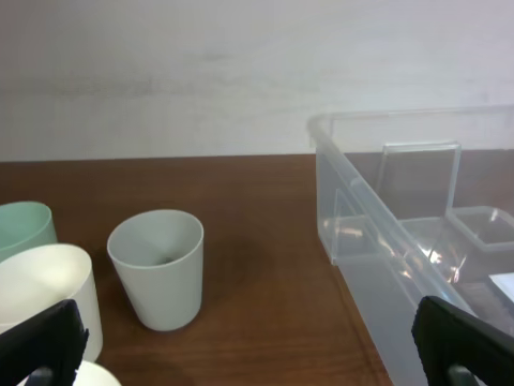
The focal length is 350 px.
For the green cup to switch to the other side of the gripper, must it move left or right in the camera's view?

right

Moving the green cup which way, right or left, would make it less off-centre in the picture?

right

